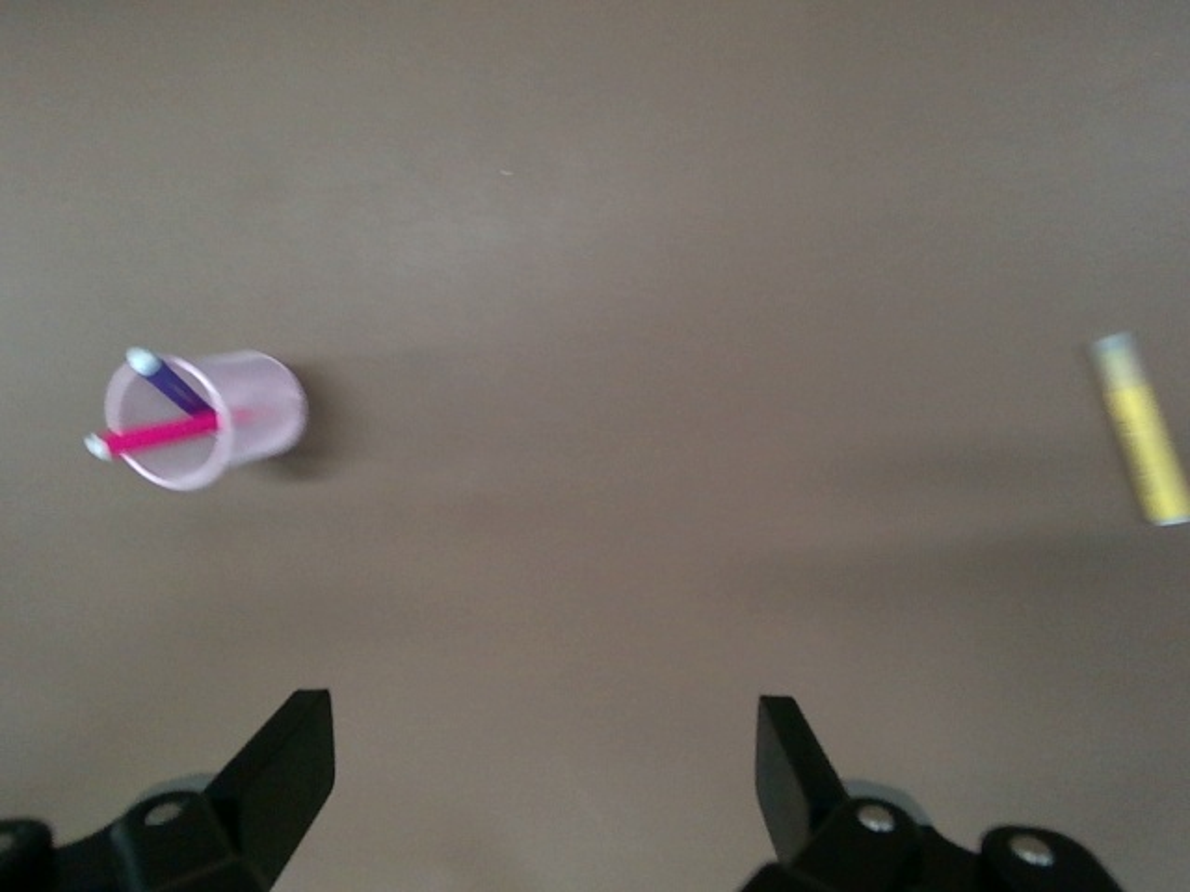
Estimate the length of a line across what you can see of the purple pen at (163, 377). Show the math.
Real size ≈ 6.5 cm
Edge pixels: (131, 350), (205, 412)
Size in the image = √((205 - 131)² + (412 - 350)²) = 97 px
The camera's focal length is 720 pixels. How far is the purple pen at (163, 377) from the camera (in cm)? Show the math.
Distance = focal length × real size / size in the image = 720 × 6.5 / 97 = 48.2 cm
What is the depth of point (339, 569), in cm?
59.0
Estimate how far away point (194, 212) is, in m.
0.55
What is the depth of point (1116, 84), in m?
0.43
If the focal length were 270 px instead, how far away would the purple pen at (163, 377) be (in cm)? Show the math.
Distance = focal length × real size / size in the image = 270 × 6.5 / 97 = 18.1 cm
